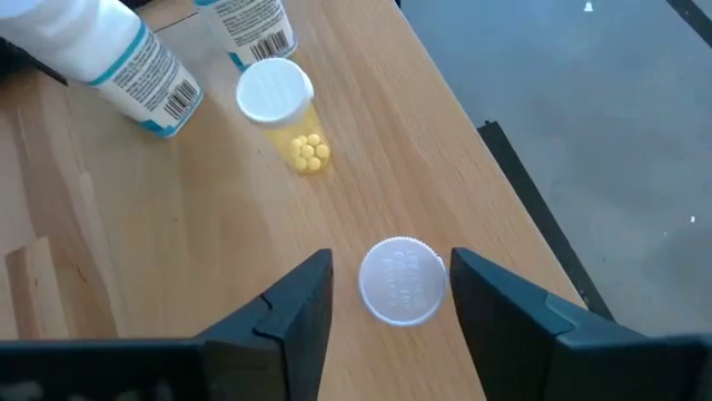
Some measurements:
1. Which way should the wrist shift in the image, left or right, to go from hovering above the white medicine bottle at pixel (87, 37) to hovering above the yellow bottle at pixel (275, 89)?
right
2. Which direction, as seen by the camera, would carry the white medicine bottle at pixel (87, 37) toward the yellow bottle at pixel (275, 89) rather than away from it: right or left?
right
